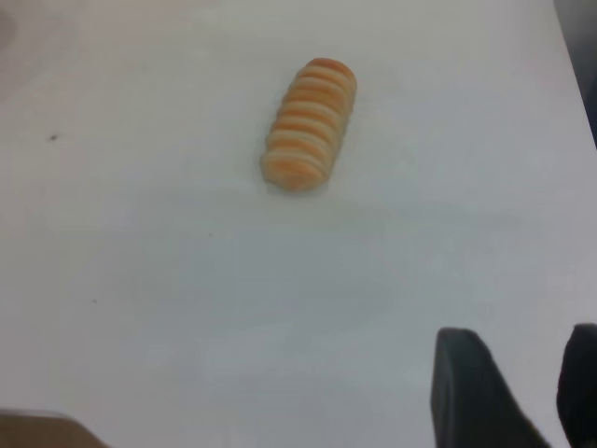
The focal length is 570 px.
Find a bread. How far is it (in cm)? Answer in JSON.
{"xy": [303, 142], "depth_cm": 48.1}
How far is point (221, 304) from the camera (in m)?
0.445
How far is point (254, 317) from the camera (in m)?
0.442
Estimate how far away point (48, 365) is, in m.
0.416
